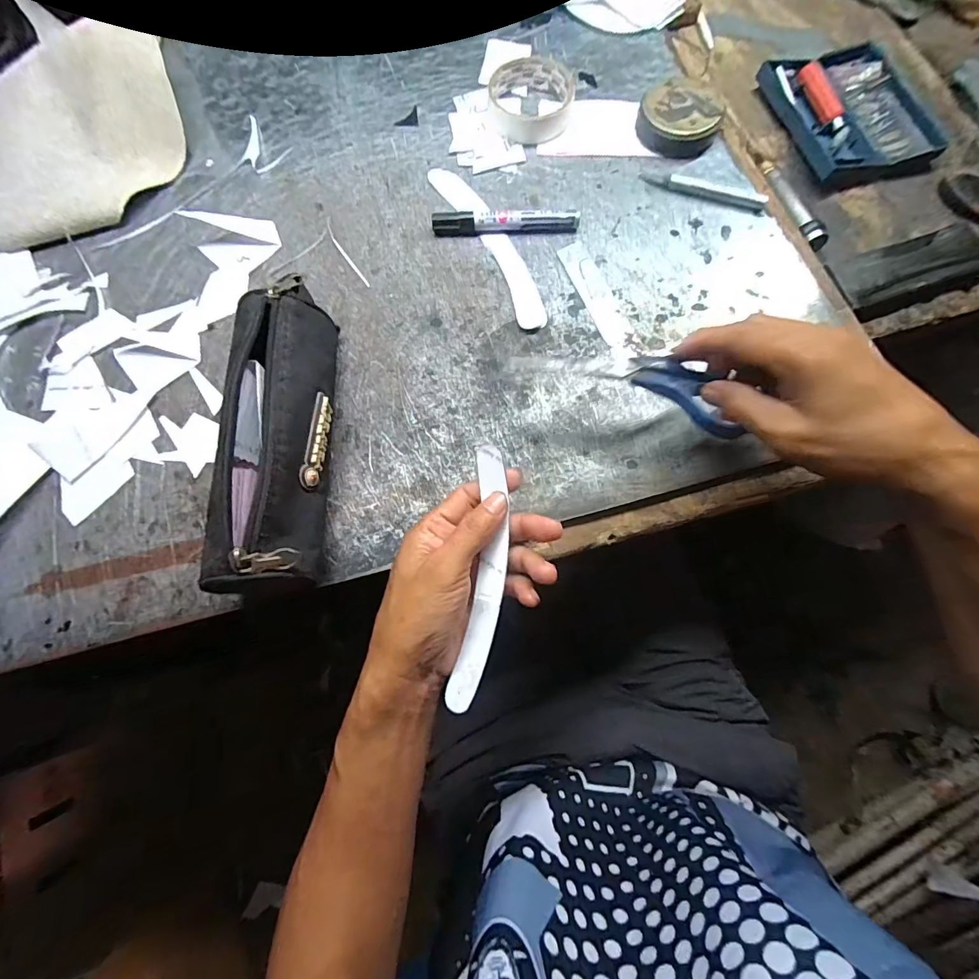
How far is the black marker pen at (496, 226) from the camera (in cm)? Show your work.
Opposite edges: (431, 224), (579, 224)
Real span across the line of sight ≈ 13.4 cm
Span in pixels = 579 - 431 = 148 px
Focal length ≈ 450 px
Distance from the camera = focal length * real span / span in pixels = 450 * 13.4 / 148 = 40.7 cm
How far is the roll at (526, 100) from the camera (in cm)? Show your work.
Opposite edges: (531, 55), (531, 146)
Real span across the line of sight ≈ 8.9 cm
Span in pixels = 146 - 55 = 91 px
Distance from the camera = focal length * real span / span in pixels = 450 * 8.9 / 91 = 44.0 cm
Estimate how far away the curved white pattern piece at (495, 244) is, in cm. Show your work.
Opposite edges: (443, 169), (542, 327)
Real span across the line of sight ≈ 17.1 cm
Span in pixels = sqrt((542 - 443)^2 + (327 - 169)^2) = 186 px
Distance from the camera = focal length * real span / span in pixels = 450 * 17.1 / 186 = 41.4 cm
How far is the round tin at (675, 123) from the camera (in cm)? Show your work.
Opposite edges: (636, 118), (723, 118)
Real span across the line of sight ≈ 8.4 cm
Span in pixels = 723 - 636 = 87 px
Distance from the camera = focal length * real span / span in pixels = 450 * 8.4 / 87 = 43.4 cm
